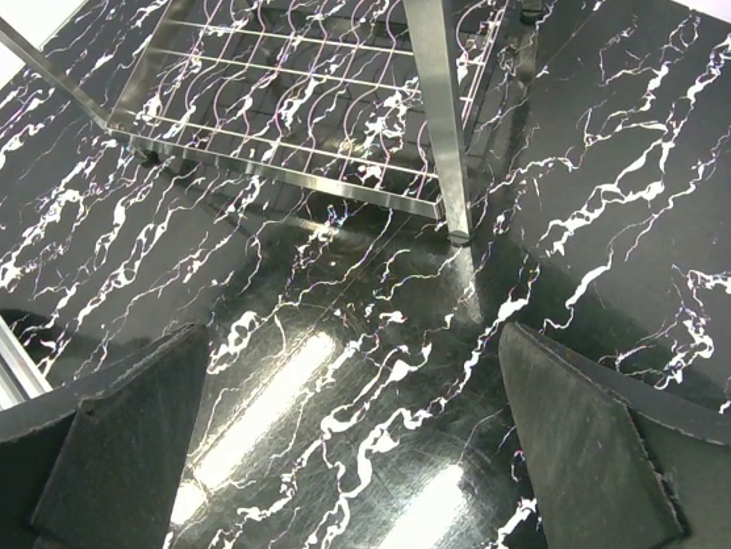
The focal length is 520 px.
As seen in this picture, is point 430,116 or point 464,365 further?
point 464,365

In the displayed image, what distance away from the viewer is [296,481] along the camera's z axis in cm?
44.3

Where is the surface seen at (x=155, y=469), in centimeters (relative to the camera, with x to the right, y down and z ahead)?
(-4.6, 4.2, 11.1)

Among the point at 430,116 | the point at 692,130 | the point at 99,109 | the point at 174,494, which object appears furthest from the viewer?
the point at 99,109

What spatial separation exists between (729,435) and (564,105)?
19.05 inches

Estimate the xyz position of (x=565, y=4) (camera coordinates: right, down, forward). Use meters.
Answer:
(0.208, -0.279, 0.528)

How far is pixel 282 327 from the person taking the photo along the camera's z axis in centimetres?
49.0

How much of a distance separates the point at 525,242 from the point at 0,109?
706 millimetres

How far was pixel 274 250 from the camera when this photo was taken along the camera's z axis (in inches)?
20.38

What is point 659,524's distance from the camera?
0.073 m

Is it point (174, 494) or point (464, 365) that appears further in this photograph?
point (464, 365)

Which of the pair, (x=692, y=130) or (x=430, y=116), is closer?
(x=430, y=116)

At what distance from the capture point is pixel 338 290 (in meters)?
0.489

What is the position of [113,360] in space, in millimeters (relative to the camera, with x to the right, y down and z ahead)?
(-258, 88, 522)

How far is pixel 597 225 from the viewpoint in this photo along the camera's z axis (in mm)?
451

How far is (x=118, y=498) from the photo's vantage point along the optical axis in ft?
0.309

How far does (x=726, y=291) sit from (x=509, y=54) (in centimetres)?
30.0

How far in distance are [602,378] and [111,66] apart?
73.6cm

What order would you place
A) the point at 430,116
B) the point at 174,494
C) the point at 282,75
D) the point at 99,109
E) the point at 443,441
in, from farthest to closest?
the point at 282,75 → the point at 99,109 → the point at 443,441 → the point at 430,116 → the point at 174,494

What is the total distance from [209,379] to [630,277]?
388 millimetres

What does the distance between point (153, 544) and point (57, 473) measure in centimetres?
4.5

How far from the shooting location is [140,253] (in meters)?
0.556

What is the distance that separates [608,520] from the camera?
8.8 centimetres
